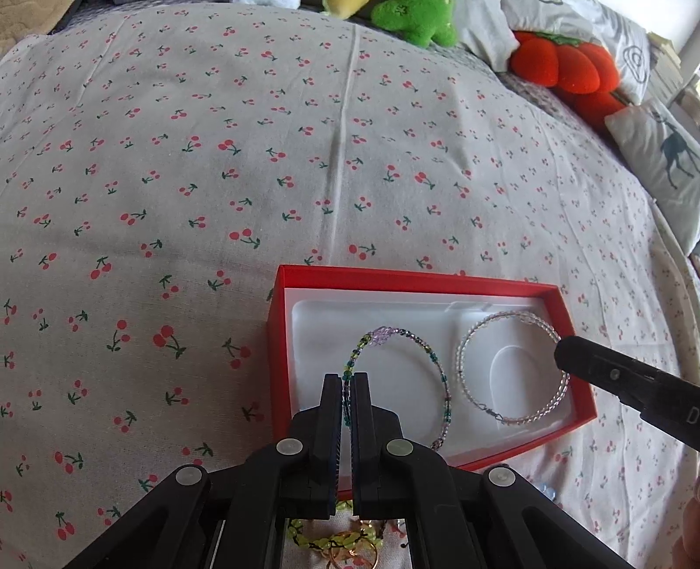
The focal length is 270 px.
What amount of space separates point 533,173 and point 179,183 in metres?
0.39

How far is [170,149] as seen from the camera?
0.20m

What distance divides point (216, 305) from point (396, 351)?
0.323 feet

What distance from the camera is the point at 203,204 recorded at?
191 millimetres

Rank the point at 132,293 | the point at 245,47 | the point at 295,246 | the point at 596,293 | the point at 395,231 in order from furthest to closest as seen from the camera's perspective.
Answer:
1. the point at 596,293
2. the point at 245,47
3. the point at 395,231
4. the point at 295,246
5. the point at 132,293

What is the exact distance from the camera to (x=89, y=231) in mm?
156

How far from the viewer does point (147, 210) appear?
176 mm

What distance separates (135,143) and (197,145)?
5.7 centimetres

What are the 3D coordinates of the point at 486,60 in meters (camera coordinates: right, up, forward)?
(0.327, 0.562, 0.572)

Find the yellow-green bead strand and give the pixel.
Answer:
[337,539]

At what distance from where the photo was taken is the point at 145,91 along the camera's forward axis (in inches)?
8.73

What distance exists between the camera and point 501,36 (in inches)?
19.68

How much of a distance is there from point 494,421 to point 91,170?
324 mm

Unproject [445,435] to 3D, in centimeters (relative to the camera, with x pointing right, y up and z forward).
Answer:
(4.4, -6.6, 13.5)

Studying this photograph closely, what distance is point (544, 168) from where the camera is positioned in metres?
0.35

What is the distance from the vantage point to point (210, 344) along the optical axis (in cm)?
15.5

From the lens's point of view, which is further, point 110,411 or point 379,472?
point 110,411

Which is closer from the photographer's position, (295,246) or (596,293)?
(295,246)
